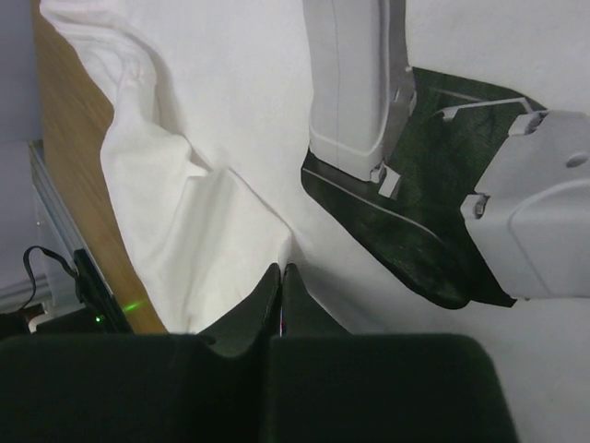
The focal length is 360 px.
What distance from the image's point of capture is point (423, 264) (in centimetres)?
11.0

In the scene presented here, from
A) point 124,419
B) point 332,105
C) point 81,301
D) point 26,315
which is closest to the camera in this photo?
point 124,419

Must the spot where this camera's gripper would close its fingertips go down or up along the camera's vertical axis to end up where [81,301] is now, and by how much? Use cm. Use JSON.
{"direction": "down", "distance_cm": 7.3}

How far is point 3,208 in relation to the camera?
53.3 centimetres

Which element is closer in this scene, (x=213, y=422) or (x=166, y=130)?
(x=213, y=422)

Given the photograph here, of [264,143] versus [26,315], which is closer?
[264,143]

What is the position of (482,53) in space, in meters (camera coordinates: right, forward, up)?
(0.045, 0.087, 0.041)

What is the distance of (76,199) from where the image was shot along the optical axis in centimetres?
39.7

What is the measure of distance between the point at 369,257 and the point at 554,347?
0.185ft

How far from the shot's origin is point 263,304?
0.329 ft

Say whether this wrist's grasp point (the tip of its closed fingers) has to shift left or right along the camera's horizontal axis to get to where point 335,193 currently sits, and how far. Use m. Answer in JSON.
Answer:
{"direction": "right", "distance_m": 0.019}

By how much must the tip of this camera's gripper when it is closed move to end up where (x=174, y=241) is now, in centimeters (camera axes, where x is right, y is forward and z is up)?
(-5.5, 3.0, 1.1)

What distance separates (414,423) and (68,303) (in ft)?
2.062

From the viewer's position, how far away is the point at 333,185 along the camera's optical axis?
0.129 metres

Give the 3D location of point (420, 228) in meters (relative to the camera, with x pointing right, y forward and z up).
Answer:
(0.037, 0.109, -0.001)

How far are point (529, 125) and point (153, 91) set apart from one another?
173mm

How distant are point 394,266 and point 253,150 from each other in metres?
0.078

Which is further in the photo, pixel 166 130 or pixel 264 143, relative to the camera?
pixel 166 130

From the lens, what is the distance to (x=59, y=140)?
0.392m

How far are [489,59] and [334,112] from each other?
5.0 cm

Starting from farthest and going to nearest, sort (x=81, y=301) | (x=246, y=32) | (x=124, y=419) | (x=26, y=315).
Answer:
(x=81, y=301) > (x=26, y=315) > (x=246, y=32) > (x=124, y=419)

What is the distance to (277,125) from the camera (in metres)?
0.143

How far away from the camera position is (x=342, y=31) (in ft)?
0.372

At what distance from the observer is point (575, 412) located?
3.55 inches

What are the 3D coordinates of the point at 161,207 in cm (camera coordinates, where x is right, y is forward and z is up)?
(-7.4, 19.7, 0.9)

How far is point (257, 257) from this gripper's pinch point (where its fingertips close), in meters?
0.025

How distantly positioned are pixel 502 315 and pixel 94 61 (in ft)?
0.841
